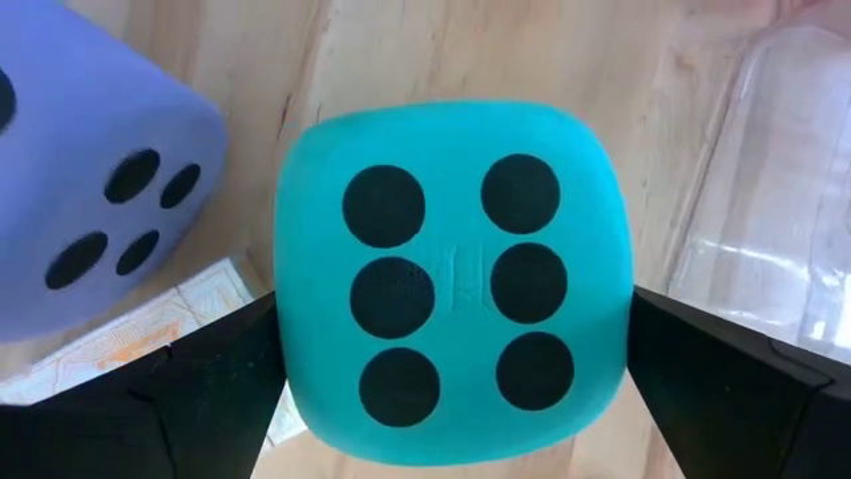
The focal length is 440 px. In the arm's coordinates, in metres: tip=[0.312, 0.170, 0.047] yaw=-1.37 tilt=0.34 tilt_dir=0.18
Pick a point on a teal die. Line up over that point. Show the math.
Teal die: pixel (450, 272)
Spot straight below the gripper: (465, 311)
Offset right in the image ≈ -0.005 m
Offset up in the image ≈ 0.011 m
Image right, in the arm's axes = (cos(yaw), sin(yaw)) = (cos(-1.37), sin(-1.37)) = (0.199, -0.980)
Image up, in the arm's axes = (-sin(yaw), cos(yaw)) = (0.980, 0.199)
Move = offset right × image right + offset up × image up = -0.005 × (0.199, -0.980) + 0.011 × (0.980, 0.199) = (0.010, 0.007) m
New position = tip + move = (0.312, 0.170) + (0.010, 0.007) = (0.322, 0.177) m
Distance to move = √(0.010² + 0.007²) = 0.012 m
Lined up before the move (within 0.02 m)? 0.012 < 0.02, so yes
